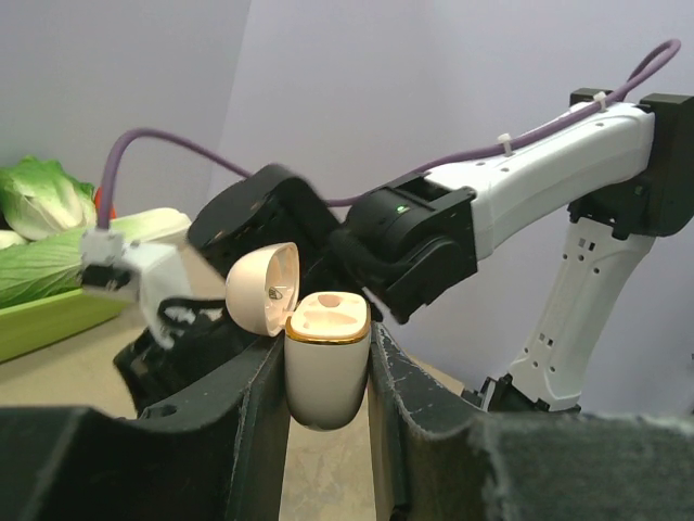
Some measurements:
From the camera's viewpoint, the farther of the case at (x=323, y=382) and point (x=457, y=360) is point (x=457, y=360).
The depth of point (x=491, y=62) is 709 millimeters.
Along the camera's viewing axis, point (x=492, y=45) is 704 millimeters out.
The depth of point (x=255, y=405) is 79 millimeters.
